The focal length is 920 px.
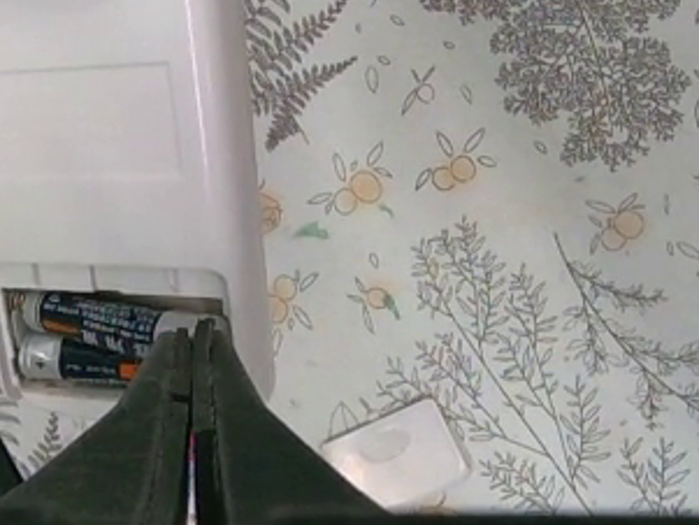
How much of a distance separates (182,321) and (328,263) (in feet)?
0.68

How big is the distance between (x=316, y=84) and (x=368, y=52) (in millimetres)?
23

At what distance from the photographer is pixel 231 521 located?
74mm

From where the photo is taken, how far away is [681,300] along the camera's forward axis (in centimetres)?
34.3

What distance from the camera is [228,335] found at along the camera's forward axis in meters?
0.15

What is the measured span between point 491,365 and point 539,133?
0.09 metres

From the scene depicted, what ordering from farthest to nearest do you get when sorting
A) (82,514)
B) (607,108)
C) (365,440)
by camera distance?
(365,440), (607,108), (82,514)

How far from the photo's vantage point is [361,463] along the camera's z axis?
1.190ft

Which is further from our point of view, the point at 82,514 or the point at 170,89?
the point at 170,89

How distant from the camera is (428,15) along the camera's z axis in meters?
0.35

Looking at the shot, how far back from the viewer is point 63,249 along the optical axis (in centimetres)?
15.3

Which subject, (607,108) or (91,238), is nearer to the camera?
(91,238)

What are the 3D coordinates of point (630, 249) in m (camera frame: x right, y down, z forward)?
(0.098, -0.005, 0.344)

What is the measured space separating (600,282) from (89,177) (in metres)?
0.24

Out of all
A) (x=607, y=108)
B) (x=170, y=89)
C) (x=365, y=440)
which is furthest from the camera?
(x=365, y=440)

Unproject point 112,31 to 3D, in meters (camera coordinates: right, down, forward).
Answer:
(-0.037, -0.036, 0.137)

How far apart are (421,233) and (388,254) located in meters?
0.01

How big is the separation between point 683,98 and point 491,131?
6.5 centimetres

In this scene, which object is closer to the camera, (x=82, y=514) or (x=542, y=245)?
(x=82, y=514)

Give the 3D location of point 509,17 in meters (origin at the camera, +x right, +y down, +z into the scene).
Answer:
(0.057, -0.089, 0.342)

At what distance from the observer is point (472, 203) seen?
1.149 feet

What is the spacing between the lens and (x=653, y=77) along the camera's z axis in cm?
33.7

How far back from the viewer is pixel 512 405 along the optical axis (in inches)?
13.98
